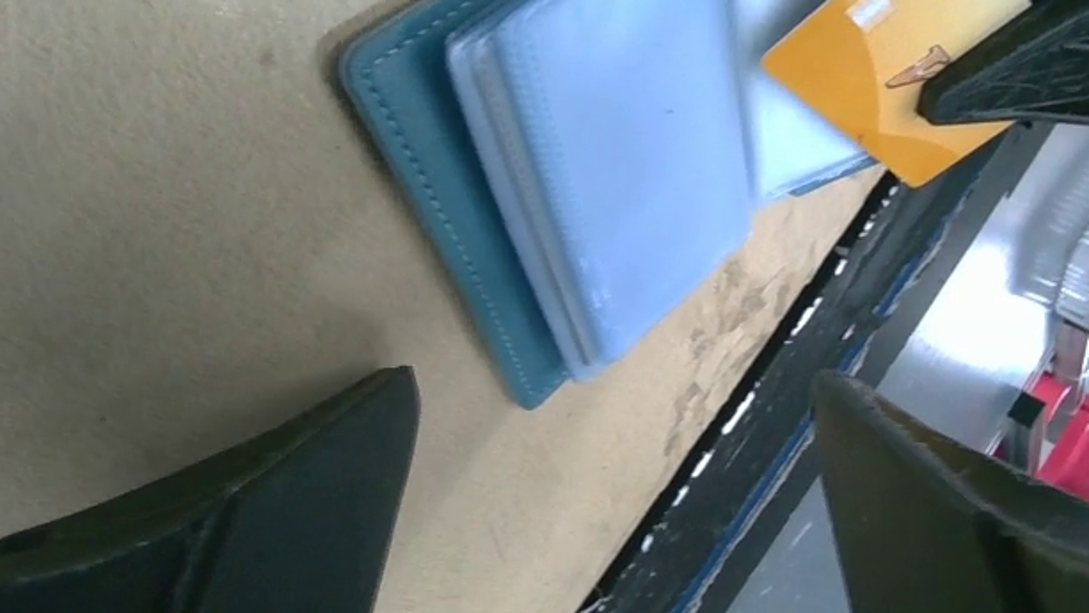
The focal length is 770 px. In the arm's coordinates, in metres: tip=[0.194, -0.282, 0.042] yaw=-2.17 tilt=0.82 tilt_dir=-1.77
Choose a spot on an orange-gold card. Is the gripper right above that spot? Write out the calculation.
Orange-gold card: at (930, 0)
Going straight down, the gripper lands at: (517, 317)
Gap right in the picture ≈ 0.099 m
Gap up in the picture ≈ 0.058 m
Picture right, in the arm's axes = (cos(yaw), sin(yaw)) = (cos(-2.17), sin(-2.17)) = (-0.564, -0.826)
Picture up, in the arm's axes = (-sin(yaw), cos(yaw)) = (0.826, -0.564)
Move = gap right × picture right + gap up × picture up = 0.099 × (-0.564, -0.826) + 0.058 × (0.826, -0.564) = (-0.008, -0.114) m
Goal = tip + move = (0.194, -0.282) + (-0.008, -0.114) = (0.186, -0.396) m
Distance to move = √((-0.008)² + (-0.114)²) = 0.114 m
Lined up (within 0.02 m)? 0.114 ≥ 0.02, so no
